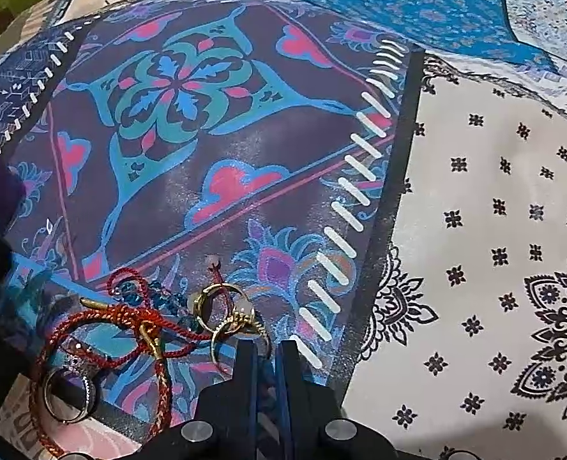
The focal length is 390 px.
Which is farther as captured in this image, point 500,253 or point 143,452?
point 500,253

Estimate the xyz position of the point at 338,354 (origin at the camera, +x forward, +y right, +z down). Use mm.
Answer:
(125, 19, 41)

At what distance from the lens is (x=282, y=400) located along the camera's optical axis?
9.2 centimetres

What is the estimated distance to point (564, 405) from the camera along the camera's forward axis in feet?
0.273

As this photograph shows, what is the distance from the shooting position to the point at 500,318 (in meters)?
0.119

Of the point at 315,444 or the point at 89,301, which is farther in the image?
the point at 89,301

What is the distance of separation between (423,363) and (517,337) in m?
0.035

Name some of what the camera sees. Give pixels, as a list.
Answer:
- gold ring (236, 336)
- red cord bracelet (118, 326)
- dark ring (70, 393)

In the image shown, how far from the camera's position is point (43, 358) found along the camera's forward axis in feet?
0.403

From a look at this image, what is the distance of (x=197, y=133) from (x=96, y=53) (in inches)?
4.35

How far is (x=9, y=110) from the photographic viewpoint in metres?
0.206

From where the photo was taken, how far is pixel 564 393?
0.282 feet

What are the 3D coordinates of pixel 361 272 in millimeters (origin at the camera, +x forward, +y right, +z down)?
(136, 27, 15)

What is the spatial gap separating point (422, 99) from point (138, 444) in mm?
169

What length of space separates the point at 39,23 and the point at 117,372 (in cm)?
107.9

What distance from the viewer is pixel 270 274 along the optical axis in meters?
0.139

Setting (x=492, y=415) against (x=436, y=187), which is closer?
(x=492, y=415)

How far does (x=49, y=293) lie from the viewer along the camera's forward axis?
0.453 feet
